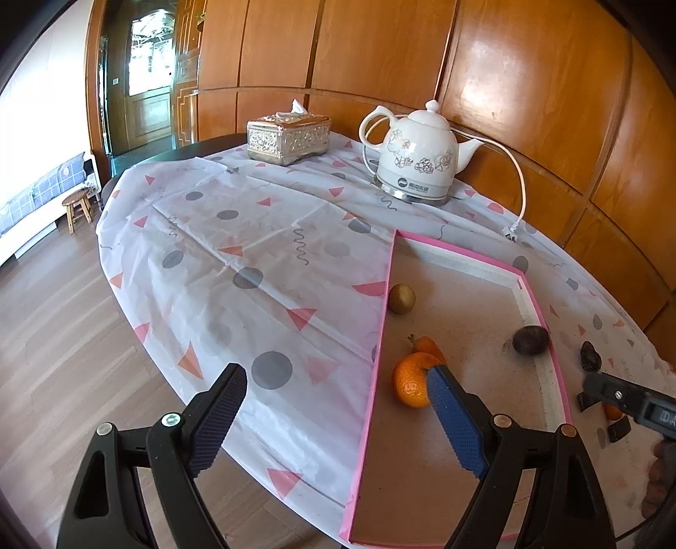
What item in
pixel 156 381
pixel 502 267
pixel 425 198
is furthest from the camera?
pixel 425 198

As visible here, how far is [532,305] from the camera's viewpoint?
243mm

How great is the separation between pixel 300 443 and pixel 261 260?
0.603 feet

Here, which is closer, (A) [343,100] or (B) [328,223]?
(B) [328,223]

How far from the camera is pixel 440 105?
16.65 inches

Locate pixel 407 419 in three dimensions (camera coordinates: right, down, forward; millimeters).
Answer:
(51, 89, 166)

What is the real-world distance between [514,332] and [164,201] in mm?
531

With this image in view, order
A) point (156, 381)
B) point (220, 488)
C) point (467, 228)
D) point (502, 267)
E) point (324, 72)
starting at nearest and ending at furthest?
point (220, 488), point (156, 381), point (502, 267), point (467, 228), point (324, 72)

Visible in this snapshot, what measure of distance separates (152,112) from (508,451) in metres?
4.489

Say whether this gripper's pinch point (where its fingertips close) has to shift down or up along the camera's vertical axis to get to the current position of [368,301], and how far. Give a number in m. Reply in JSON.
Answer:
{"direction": "up", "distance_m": 0.028}

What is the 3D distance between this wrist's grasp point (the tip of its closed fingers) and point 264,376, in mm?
75

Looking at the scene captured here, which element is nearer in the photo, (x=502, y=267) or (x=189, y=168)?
(x=502, y=267)

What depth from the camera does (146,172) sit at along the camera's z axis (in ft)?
1.221

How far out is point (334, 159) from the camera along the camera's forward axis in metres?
0.534

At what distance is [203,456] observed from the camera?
0.202ft

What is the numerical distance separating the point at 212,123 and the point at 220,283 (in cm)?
112.0

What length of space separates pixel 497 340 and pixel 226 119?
1172mm

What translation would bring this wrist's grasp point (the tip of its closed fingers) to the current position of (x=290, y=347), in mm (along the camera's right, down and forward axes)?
(-35, 6, 66)

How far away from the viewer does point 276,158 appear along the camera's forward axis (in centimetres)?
47.5

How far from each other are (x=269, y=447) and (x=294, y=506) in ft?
0.159

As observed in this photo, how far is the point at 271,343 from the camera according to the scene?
19.7cm

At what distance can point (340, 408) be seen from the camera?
0.559 feet

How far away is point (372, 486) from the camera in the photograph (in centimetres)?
13.0

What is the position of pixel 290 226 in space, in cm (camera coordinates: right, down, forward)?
(-5.8, -8.6, 32.1)

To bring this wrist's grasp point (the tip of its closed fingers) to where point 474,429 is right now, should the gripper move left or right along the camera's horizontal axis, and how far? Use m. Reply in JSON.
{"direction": "right", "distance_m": 0.043}

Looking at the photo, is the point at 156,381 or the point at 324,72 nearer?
the point at 156,381

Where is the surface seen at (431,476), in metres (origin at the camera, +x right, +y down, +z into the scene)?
(0.064, 0.123, 0.136)
